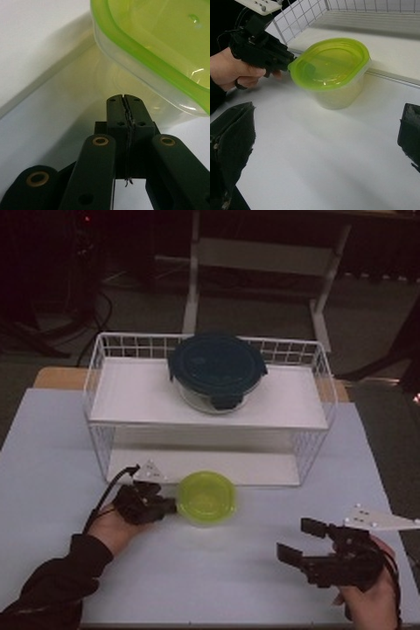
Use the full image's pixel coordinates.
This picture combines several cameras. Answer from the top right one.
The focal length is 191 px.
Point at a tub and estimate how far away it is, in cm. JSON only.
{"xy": [332, 65], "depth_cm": 25.2}
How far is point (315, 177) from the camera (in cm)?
22.4
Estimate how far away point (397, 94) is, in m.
0.257
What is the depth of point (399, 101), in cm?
24.8
